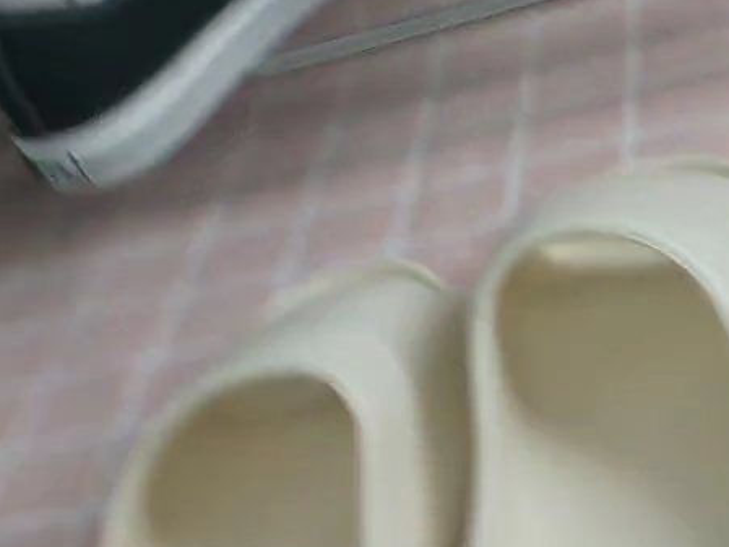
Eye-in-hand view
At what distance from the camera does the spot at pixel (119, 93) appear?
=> 0.555 m
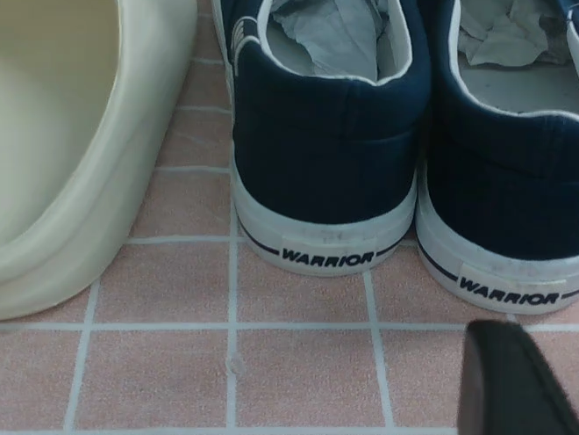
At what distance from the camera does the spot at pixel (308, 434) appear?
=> 0.253 m
